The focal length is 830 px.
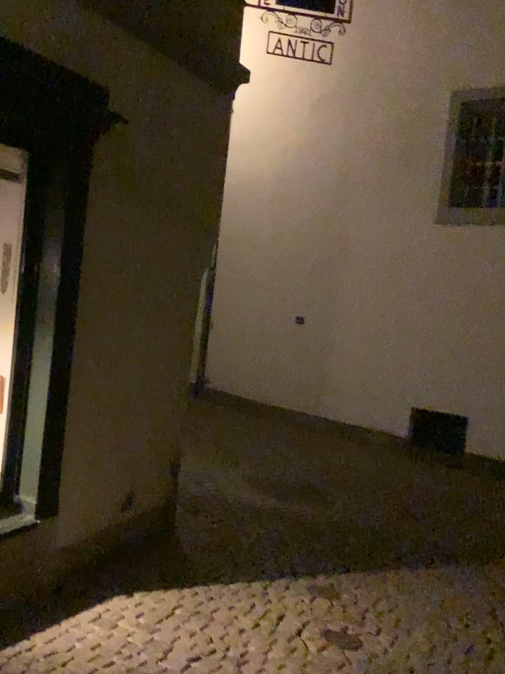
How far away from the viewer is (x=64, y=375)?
3.95m

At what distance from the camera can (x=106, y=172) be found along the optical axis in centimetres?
418

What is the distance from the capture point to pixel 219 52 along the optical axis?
4.94m

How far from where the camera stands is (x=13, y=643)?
341 centimetres

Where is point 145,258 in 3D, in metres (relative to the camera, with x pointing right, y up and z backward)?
(-0.59, 0.44, -4.59)

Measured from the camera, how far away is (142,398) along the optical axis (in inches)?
185

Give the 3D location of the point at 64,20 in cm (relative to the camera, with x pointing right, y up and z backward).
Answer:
(-84, 140, -366)

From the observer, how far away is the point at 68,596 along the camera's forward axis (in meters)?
3.98

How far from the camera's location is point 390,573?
5.01 meters

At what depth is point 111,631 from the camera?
145 inches

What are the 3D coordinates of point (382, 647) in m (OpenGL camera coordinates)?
(0.62, -1.48, -3.98)

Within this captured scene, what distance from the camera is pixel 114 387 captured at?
4457 millimetres
